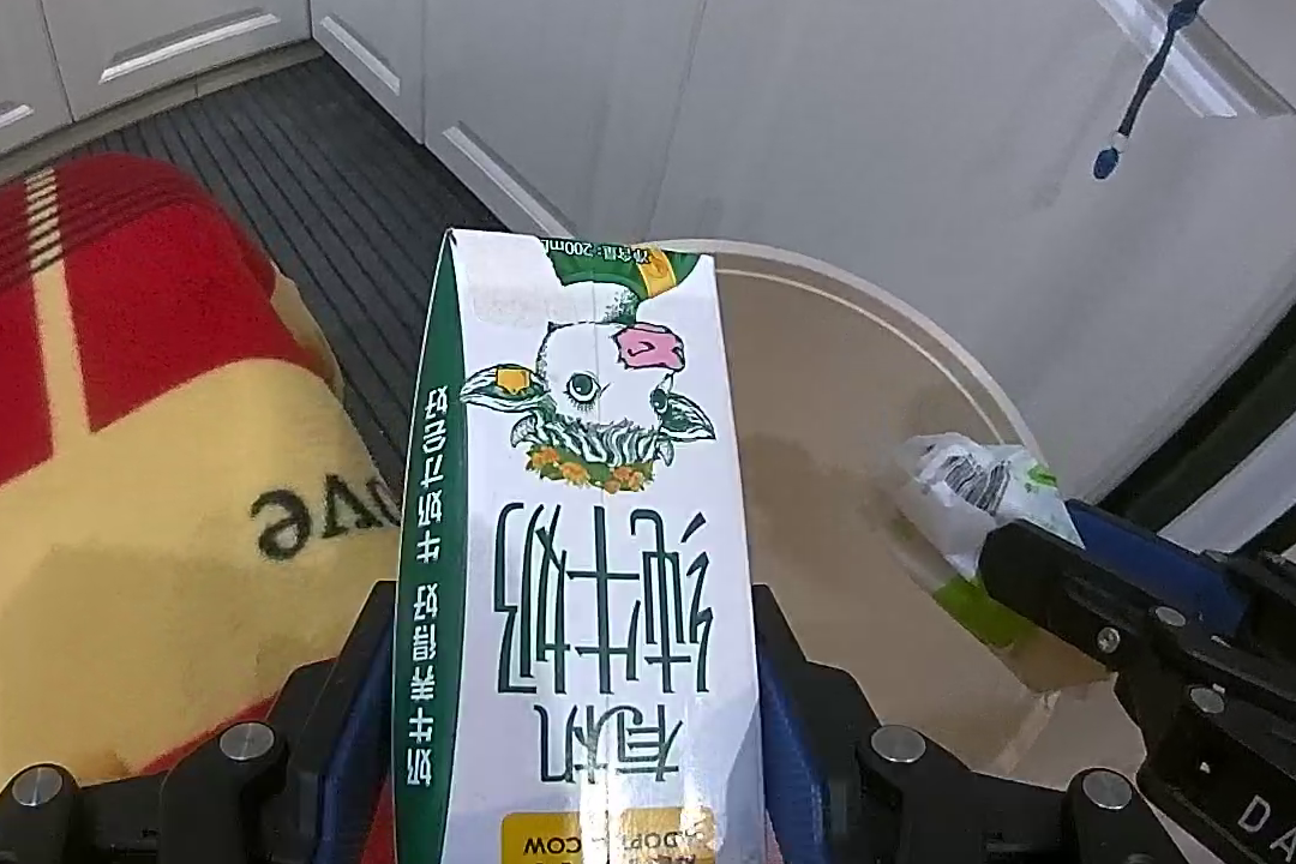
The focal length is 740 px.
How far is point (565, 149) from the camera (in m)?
0.720
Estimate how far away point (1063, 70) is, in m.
0.298
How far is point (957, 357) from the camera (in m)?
0.308
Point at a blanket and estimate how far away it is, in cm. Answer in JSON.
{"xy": [18, 508], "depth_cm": 14.3}
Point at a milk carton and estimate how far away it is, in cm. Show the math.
Location: (582, 592)
Edge pixels: (400, 628), (752, 615)
Size in pixels = sqrt((752 - 400)^2 + (628 - 615)^2) = 352 px
Physical size ≈ 4.7 cm
Depth = focal length * physical size / size in pixels = 740 * 4.7 / 352 = 9.9 cm
